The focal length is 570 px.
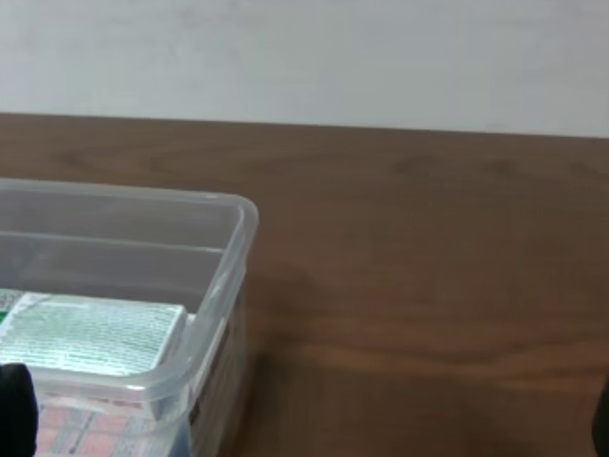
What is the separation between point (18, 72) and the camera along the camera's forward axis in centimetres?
62.5

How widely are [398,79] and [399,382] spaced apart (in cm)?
35.1

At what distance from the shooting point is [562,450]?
27.7cm

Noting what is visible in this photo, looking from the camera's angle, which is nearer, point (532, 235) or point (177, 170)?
point (532, 235)

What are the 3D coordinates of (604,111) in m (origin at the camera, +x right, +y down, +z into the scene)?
(0.304, -0.119, 0.564)

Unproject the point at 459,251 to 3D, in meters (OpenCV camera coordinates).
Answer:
(0.114, 0.016, 0.417)

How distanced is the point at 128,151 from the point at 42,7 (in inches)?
7.07

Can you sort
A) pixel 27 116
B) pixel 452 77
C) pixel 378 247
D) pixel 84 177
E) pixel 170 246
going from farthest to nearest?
1. pixel 27 116
2. pixel 452 77
3. pixel 84 177
4. pixel 378 247
5. pixel 170 246

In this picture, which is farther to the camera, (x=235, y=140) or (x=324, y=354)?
(x=235, y=140)

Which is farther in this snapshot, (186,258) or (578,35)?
(578,35)

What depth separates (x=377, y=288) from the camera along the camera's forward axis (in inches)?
15.11

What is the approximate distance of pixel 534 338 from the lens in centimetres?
34.1

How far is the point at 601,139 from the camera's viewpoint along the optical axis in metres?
0.58

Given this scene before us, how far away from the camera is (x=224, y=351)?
0.27m

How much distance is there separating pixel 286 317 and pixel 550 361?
15.8 cm

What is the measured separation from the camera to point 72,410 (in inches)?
9.23

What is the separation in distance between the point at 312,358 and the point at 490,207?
0.730ft

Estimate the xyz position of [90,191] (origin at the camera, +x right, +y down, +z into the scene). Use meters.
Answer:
(-0.116, -0.020, 0.308)

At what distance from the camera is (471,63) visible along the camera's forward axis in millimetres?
555

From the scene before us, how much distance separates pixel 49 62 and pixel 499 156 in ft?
1.59

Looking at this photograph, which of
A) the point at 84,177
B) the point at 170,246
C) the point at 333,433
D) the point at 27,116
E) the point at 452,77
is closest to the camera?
the point at 333,433

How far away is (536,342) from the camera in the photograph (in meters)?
0.34

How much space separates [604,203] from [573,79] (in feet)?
0.49
